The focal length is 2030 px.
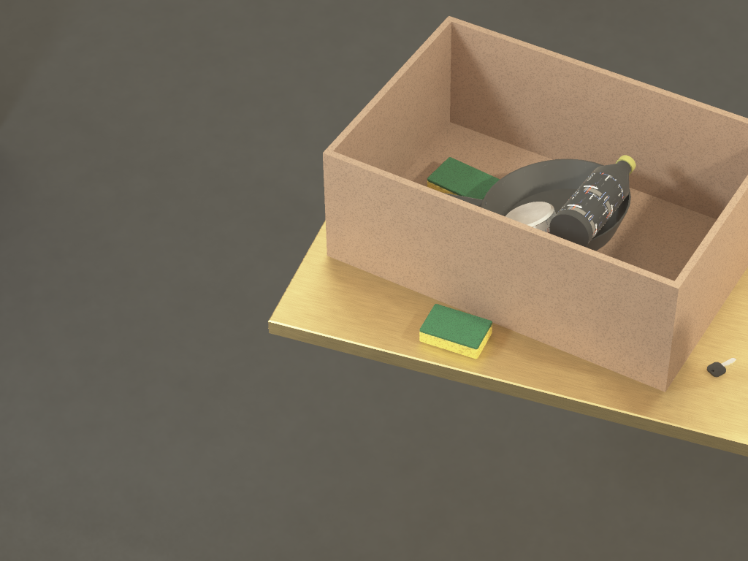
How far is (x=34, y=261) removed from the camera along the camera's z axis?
420.9cm

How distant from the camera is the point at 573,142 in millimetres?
3394

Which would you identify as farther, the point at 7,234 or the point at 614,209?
the point at 7,234

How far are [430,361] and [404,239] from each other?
19.8 cm

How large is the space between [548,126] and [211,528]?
3.183ft

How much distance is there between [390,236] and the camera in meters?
3.176

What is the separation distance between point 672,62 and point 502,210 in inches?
58.29

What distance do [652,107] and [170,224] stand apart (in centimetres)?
136.1

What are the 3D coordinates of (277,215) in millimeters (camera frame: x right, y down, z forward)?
(-205, -137, 4298)

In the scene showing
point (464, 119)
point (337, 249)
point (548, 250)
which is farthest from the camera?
point (464, 119)

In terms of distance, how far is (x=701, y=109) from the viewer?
3.202 metres

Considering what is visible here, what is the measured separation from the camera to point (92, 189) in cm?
436.6

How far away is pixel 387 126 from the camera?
10.791ft

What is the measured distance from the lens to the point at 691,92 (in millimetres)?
4571

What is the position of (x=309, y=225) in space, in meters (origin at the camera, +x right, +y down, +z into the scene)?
(-0.136, -0.116, 4.276)

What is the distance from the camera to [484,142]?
3.481 metres

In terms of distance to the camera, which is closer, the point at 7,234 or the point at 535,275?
the point at 535,275
